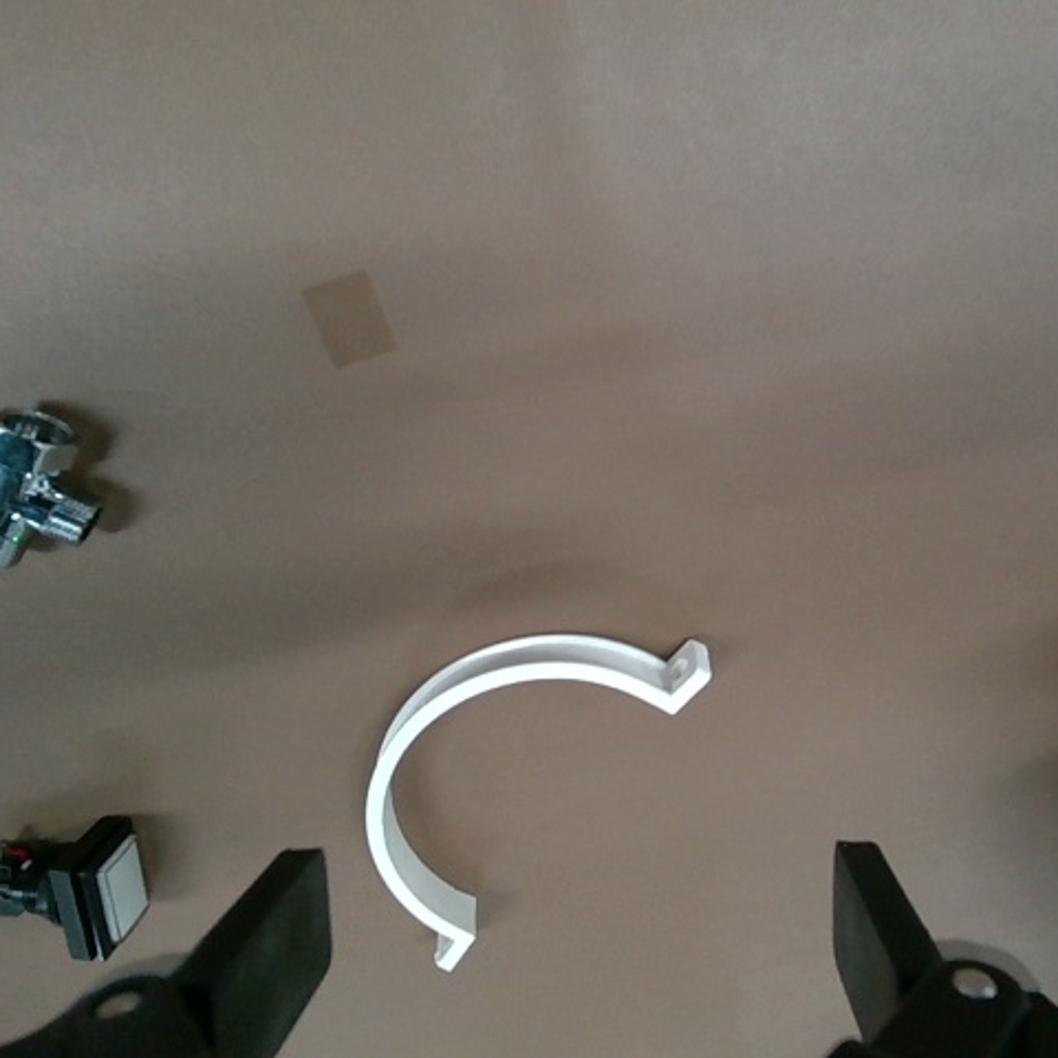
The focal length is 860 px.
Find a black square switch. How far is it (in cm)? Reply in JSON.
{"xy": [65, 889], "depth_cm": 34.4}
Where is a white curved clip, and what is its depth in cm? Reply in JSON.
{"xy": [417, 715], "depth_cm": 35.0}
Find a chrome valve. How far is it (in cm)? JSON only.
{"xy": [29, 486], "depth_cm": 29.6}
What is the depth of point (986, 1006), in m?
0.099
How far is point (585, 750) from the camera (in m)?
0.388
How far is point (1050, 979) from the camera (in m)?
0.491
